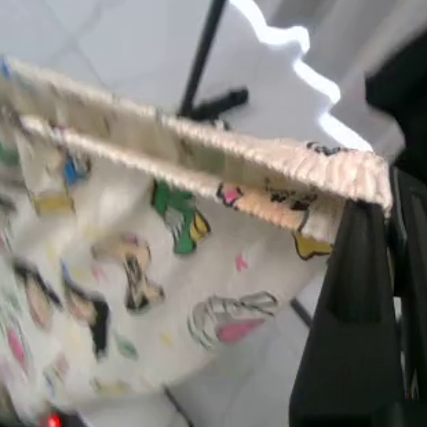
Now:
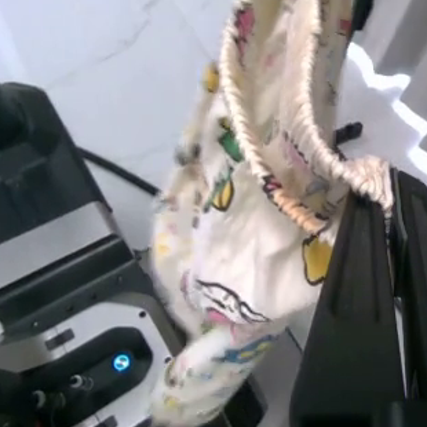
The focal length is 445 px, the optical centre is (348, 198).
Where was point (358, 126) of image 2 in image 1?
[243, 91]
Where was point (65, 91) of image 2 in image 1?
out of view
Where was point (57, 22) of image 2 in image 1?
out of view
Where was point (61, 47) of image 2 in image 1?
out of view
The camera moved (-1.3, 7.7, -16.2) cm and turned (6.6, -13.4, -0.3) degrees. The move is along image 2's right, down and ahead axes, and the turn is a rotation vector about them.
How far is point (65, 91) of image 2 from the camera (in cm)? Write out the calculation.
In image 1: out of view, so can't triangulate
Estimated depth ~ 115.2 cm
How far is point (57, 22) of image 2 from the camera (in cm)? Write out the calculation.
In image 1: out of view, so can't triangulate
Estimated depth ~ 125.3 cm
